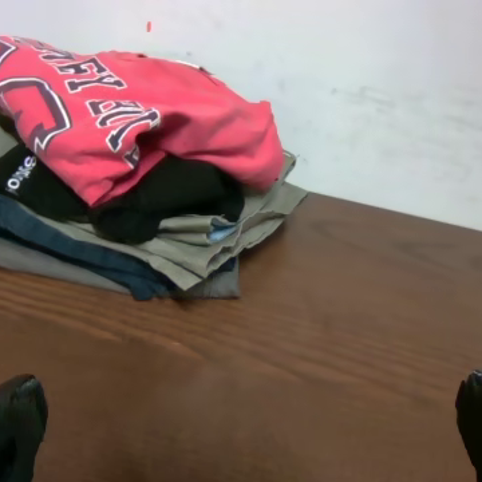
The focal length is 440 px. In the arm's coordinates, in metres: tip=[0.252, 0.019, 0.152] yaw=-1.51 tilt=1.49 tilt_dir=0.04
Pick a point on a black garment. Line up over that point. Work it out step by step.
Black garment: pixel (157, 201)
Going straight down, the gripper lands: below the image
Error right in the image ≈ -0.058 m
Error up in the image ≈ 0.247 m
Image right, in the arm's axes = (cos(yaw), sin(yaw)) = (cos(-1.51), sin(-1.51)) = (0.061, -0.998)
Image up, in the arm's axes = (-sin(yaw), cos(yaw)) = (0.998, 0.061)
Move = error right * image right + error up * image up = -0.058 * (0.061, -0.998) + 0.247 * (0.998, 0.061) = (0.243, 0.073) m
New position = tip + move = (0.252, 0.019) + (0.243, 0.073) = (0.495, 0.092) m
Length of the move = sqrt(0.243^2 + 0.073^2) = 0.254 m
Lined up before the move (within 0.02 m)? 0.254 >= 0.02, so no
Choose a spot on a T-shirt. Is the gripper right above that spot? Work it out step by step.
T-shirt: pixel (123, 114)
Going straight down, the gripper lands: below the image
Error right in the image ≈ -0.091 m
Error up in the image ≈ 0.253 m
Image right, in the arm's axes = (cos(yaw), sin(yaw)) = (cos(-1.51), sin(-1.51)) = (0.061, -0.998)
Image up, in the arm's axes = (-sin(yaw), cos(yaw)) = (0.998, 0.061)
Move = error right * image right + error up * image up = -0.091 * (0.061, -0.998) + 0.253 * (0.998, 0.061) = (0.247, 0.106) m
New position = tip + move = (0.252, 0.019) + (0.247, 0.106) = (0.499, 0.125) m
Length of the move = sqrt(0.247^2 + 0.106^2) = 0.269 m
Lined up (within 0.02 m)? 0.269 >= 0.02, so no
